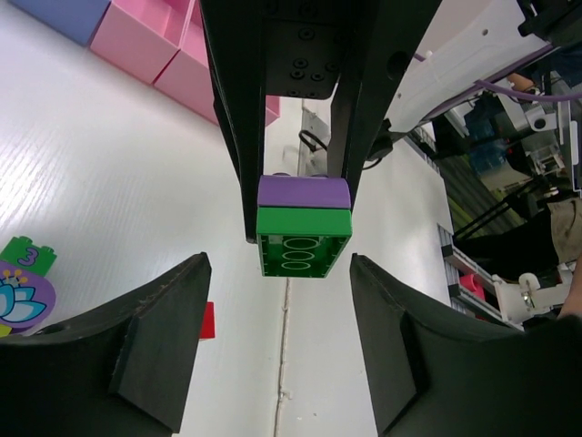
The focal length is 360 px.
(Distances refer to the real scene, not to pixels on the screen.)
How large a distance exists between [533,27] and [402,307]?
404 mm

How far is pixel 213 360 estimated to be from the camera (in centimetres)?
36.9

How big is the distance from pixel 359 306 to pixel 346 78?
0.300ft

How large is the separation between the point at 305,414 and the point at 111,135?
1.264 feet

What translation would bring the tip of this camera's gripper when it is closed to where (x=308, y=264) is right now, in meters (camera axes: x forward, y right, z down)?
(0.006, 0.013, 0.001)

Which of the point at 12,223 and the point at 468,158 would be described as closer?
the point at 12,223

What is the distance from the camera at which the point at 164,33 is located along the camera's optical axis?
479 millimetres

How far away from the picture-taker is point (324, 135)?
0.68 meters

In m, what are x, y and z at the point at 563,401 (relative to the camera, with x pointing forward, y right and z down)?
(0.038, 0.029, 0.020)

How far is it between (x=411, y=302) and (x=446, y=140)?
1797mm

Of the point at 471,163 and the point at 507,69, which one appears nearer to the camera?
the point at 507,69

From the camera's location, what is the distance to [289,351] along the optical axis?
0.44 m

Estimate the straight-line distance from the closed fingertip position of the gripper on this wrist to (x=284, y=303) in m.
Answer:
0.33

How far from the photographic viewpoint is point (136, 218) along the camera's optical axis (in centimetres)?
36.3

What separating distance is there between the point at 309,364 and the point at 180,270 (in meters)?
0.38

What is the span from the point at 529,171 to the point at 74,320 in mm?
4944

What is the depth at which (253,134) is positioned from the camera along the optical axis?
13.4cm

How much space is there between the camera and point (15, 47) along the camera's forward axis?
0.34 meters

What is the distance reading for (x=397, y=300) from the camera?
0.304 ft

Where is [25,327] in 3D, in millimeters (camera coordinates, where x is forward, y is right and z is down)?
(246, -187, 76)

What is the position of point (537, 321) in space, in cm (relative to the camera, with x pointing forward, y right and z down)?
(100.3, 69.3, 29.3)

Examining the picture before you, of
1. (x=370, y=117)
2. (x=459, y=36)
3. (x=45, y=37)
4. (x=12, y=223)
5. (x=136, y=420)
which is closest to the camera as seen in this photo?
(x=136, y=420)

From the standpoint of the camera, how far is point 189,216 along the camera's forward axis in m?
0.41

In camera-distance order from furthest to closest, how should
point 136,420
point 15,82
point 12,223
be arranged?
point 15,82
point 12,223
point 136,420

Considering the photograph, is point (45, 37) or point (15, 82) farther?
point (45, 37)

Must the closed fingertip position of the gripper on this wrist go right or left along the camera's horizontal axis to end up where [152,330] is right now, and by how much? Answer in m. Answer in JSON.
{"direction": "left", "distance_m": 0.030}

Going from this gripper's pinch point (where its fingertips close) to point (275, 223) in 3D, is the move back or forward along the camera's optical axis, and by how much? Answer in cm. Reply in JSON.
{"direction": "back", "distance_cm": 3.1}
